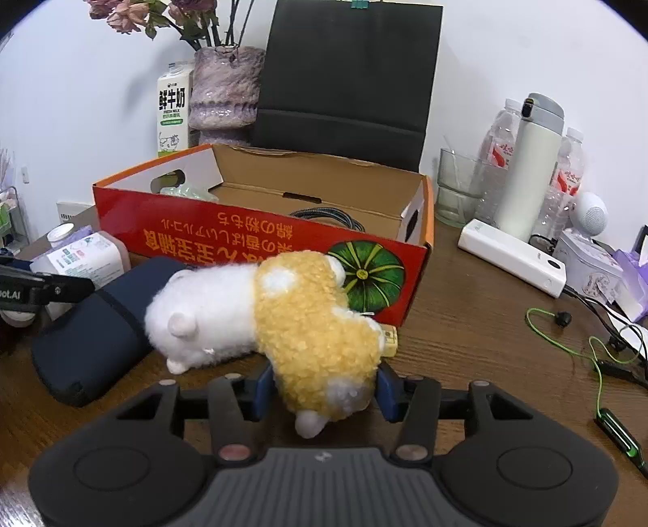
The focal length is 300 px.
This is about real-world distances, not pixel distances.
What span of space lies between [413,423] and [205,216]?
0.651ft

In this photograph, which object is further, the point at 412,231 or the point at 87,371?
the point at 412,231

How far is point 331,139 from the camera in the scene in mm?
399

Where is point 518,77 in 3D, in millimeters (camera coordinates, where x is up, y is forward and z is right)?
(368, 336, 331)

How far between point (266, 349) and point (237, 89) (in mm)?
444

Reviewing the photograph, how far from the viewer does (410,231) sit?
284 mm

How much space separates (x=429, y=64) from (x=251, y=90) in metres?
0.279

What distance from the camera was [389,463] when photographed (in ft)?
0.175

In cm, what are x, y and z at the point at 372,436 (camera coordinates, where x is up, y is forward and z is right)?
(-7.7, 14.7, 2.5)

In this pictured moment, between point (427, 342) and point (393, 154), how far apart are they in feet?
0.938

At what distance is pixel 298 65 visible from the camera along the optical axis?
1.142 ft

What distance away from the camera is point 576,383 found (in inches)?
7.21

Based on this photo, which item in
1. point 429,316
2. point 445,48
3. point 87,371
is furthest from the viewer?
point 445,48

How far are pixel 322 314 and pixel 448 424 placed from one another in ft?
0.323

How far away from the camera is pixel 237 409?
75 mm

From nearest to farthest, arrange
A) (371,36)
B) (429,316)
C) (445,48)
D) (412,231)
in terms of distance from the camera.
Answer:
(429,316) → (412,231) → (371,36) → (445,48)

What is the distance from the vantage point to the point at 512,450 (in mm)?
50

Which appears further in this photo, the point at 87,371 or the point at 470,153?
the point at 470,153

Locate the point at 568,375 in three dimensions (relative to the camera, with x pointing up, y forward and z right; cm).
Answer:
(-7.2, 19.1, 21.1)

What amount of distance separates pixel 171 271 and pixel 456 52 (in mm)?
531

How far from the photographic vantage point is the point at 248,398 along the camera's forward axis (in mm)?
93

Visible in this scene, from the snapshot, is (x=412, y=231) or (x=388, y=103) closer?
(x=412, y=231)

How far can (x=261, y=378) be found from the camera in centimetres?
10.5
